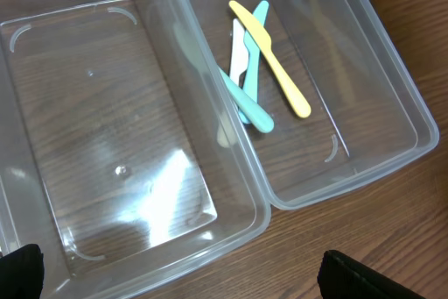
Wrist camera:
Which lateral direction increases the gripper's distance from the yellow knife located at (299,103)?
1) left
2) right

1) left

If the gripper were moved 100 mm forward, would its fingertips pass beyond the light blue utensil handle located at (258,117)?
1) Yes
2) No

2) No

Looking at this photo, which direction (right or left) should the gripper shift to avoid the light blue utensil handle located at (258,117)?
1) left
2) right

1) left

